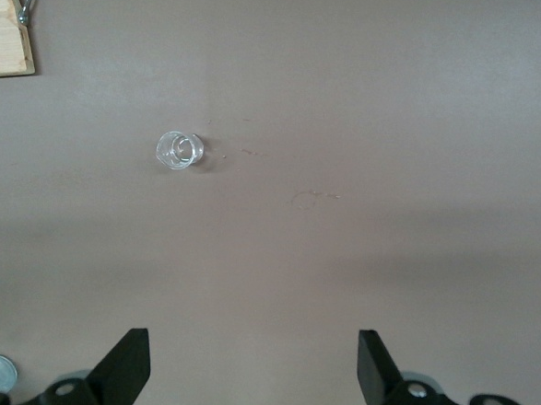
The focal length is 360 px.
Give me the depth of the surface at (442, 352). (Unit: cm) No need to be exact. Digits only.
56
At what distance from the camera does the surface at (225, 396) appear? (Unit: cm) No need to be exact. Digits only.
59
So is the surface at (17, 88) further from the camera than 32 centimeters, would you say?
Yes
